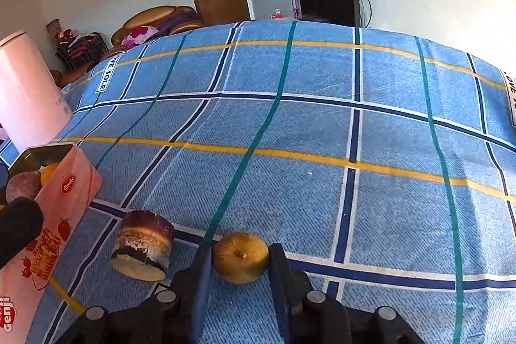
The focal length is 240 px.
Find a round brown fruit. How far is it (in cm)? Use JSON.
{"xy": [240, 255], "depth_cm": 10.6}
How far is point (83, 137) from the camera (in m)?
0.275
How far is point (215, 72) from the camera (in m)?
0.258
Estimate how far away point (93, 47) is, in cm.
278.9
